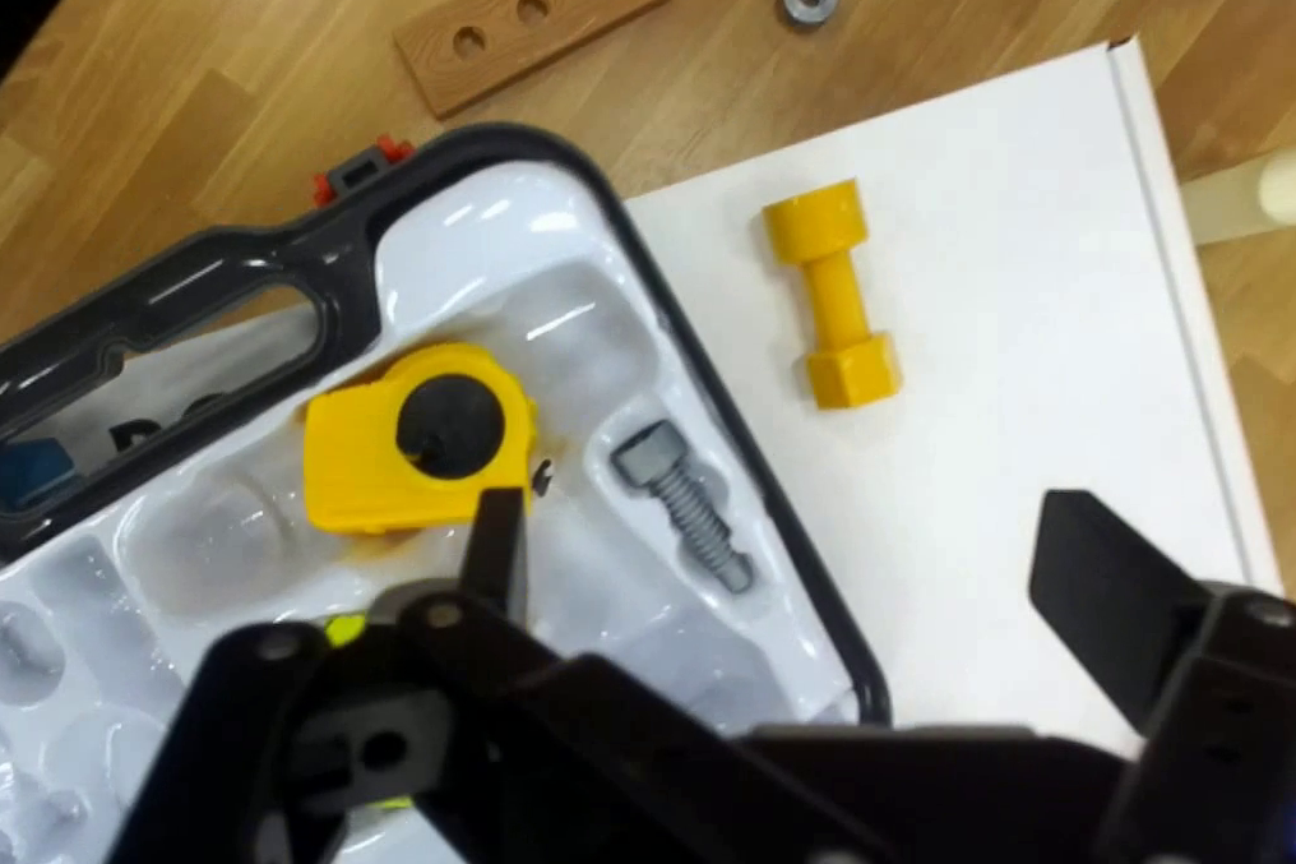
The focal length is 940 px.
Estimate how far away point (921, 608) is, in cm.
31.7
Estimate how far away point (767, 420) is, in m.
0.306
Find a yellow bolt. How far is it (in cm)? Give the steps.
Position in the image: (817, 221)
Edges: (807, 193), (867, 403)
Span in the image = sqrt((867 - 807)**2 + (403 - 193)**2) = 218 px
Real span ~ 6.6 cm
Distance from the camera = focal length * real span / span in the image = 940 * 6.6 / 218 = 28.5 cm
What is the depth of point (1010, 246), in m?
0.306
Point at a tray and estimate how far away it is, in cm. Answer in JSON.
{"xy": [5, 629], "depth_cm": 25.6}
